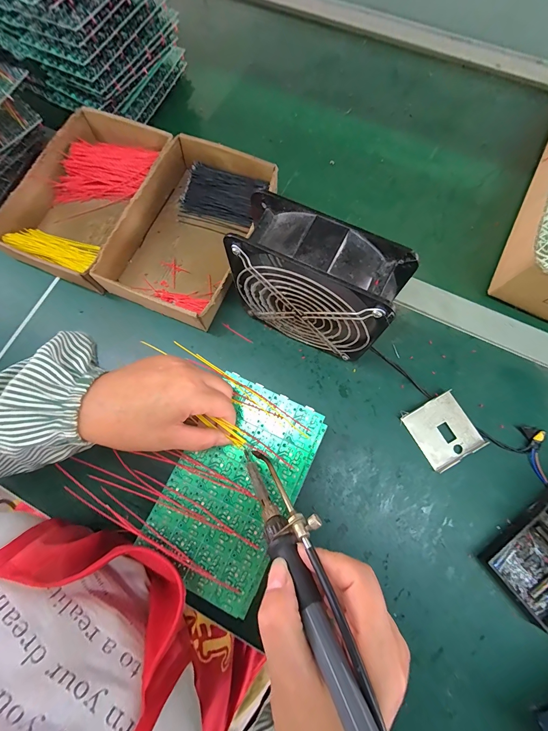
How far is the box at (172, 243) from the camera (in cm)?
38.9
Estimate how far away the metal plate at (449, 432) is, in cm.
33.9
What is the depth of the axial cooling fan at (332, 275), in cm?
30.7
